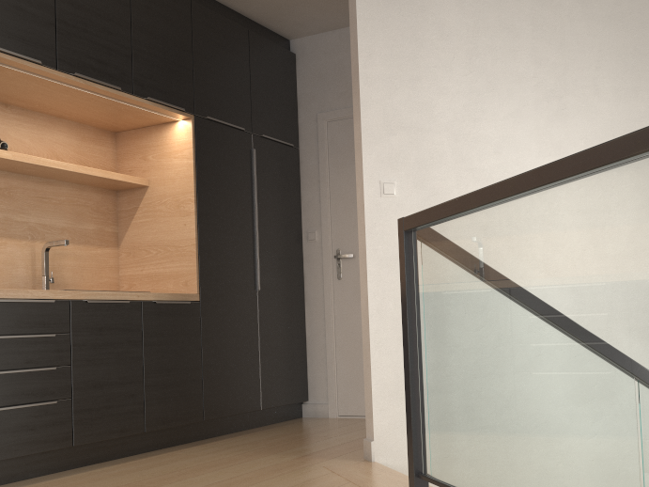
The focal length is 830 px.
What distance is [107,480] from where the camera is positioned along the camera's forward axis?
11.8ft

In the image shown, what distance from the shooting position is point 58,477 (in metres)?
3.73

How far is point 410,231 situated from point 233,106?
2.67 meters

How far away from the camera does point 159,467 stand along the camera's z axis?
3.88 metres

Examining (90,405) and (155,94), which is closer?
(90,405)

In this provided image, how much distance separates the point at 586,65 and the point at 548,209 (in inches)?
101

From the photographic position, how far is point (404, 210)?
3963 mm

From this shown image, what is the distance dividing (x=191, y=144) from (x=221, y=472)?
80.2 inches

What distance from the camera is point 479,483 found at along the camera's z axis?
2.39 meters

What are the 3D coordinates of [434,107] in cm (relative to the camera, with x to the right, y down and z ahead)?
(53, -66, 406)

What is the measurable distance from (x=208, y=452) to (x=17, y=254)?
4.81ft

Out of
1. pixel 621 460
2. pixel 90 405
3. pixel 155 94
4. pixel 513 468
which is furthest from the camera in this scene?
pixel 155 94

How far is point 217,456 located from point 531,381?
95.2 inches

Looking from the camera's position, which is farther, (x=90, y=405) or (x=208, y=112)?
(x=208, y=112)

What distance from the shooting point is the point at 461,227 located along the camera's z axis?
2.50m

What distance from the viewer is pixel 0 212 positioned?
172 inches

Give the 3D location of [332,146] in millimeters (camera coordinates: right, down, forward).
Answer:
(60, -676, 5852)

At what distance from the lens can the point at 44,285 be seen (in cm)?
448

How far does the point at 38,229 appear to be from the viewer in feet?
15.1

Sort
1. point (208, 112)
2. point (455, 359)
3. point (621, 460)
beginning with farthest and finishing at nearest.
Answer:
point (208, 112) > point (455, 359) > point (621, 460)

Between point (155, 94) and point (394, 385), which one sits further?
point (155, 94)

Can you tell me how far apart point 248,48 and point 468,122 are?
1.97 meters

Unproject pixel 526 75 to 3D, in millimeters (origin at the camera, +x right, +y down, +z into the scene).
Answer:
(1016, -841, 4221)
